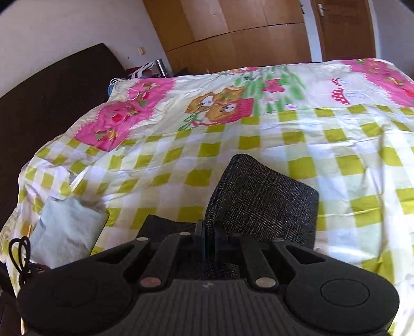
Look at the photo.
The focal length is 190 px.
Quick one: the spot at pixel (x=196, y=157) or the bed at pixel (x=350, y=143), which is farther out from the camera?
The spot at pixel (x=196, y=157).
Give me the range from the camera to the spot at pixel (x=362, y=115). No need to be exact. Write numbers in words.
Forty centimetres.
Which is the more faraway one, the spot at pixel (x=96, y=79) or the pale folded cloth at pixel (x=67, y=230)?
The spot at pixel (x=96, y=79).
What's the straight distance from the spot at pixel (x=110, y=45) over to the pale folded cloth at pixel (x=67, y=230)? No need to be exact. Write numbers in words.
One hundred sixty centimetres.
